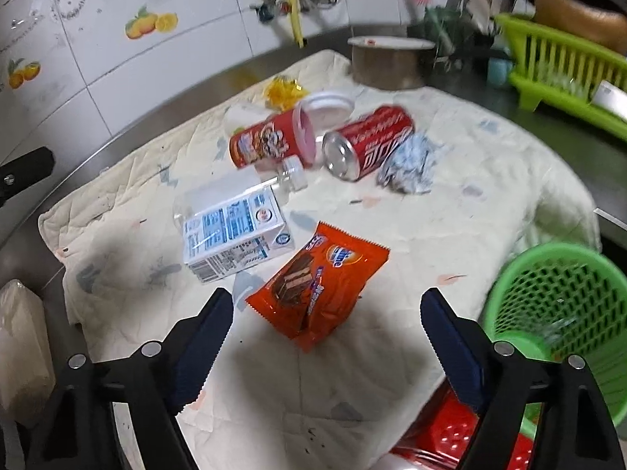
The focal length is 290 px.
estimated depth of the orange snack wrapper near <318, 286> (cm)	21
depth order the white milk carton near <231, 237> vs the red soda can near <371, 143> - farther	red soda can
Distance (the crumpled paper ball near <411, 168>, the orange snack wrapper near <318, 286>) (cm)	16
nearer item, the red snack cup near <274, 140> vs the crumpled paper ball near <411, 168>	crumpled paper ball
